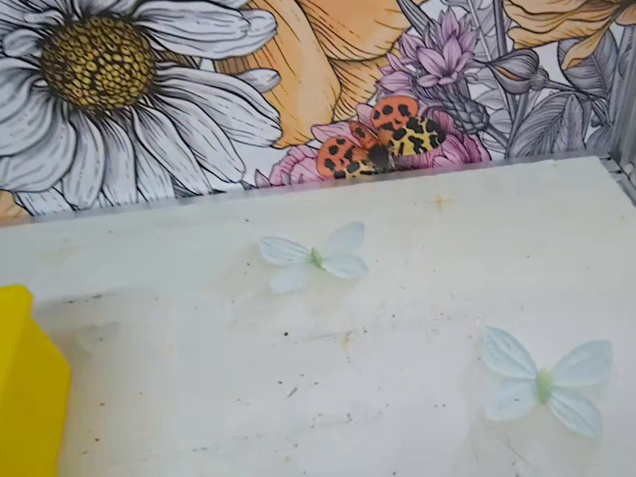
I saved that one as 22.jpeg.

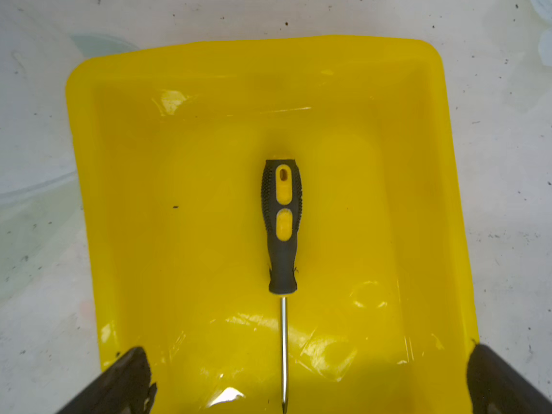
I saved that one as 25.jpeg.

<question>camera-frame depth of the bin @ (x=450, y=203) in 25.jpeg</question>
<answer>162mm</answer>
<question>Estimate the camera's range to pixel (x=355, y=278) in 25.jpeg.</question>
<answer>231mm</answer>
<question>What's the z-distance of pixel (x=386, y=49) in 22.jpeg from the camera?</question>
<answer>524mm</answer>
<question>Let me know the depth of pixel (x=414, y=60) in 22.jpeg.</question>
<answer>528mm</answer>
